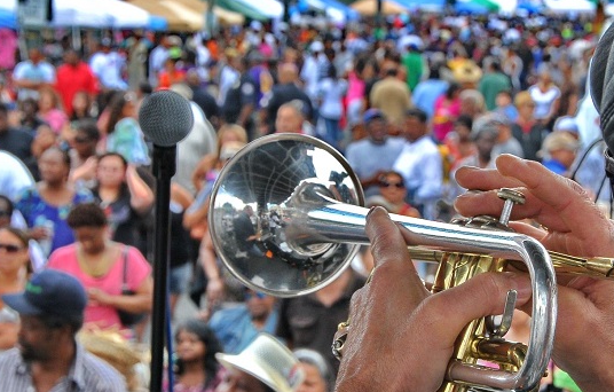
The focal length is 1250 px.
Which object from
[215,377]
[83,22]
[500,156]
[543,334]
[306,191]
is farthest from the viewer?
[83,22]

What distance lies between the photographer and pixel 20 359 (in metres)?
4.93

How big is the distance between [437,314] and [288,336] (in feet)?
16.5

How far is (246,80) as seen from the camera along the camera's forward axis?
1635cm

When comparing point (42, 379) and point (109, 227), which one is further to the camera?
point (109, 227)

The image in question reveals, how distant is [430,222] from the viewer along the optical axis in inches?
67.1

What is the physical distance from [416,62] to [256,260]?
54.5 feet

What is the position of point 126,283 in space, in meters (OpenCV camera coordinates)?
(-0.96, 0.47, 6.75)

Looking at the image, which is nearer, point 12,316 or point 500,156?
point 500,156

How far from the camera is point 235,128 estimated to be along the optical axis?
10.2 meters

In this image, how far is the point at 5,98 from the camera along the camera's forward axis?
47.7ft

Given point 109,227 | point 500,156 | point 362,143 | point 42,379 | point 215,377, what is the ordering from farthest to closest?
1. point 362,143
2. point 109,227
3. point 215,377
4. point 42,379
5. point 500,156

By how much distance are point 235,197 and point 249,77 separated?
46.2 ft

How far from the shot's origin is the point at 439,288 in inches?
65.7

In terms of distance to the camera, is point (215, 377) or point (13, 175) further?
point (13, 175)

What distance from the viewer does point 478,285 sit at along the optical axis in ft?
4.88

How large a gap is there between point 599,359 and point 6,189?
696 cm

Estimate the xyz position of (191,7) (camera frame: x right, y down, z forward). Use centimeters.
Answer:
(-265, -434, 2887)

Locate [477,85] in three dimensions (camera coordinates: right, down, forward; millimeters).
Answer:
(2166, -1408, 15862)

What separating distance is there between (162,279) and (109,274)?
392cm

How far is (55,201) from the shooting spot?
8211 mm

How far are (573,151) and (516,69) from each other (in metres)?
12.6

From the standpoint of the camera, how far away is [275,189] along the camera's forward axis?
8.06 ft
